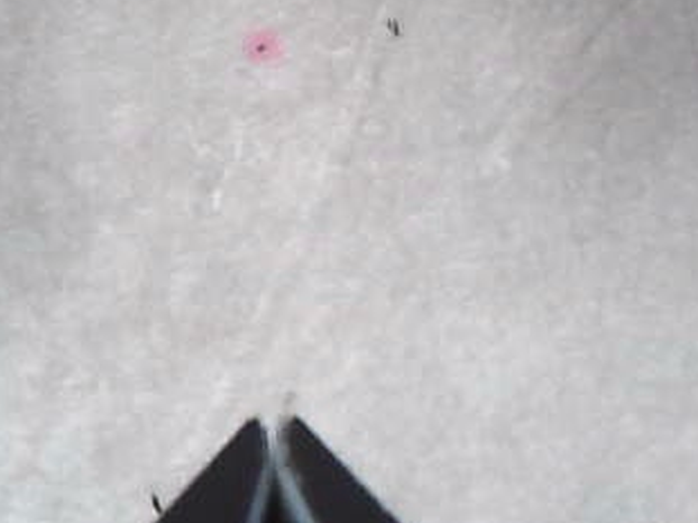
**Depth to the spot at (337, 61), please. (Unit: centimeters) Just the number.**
28.3

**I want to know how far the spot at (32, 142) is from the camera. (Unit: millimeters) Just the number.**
297

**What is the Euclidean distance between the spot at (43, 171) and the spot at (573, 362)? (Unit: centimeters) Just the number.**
16.1

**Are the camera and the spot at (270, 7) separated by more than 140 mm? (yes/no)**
Yes

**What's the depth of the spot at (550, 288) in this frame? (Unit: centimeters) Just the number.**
27.3

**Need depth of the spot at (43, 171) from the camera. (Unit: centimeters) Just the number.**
29.7

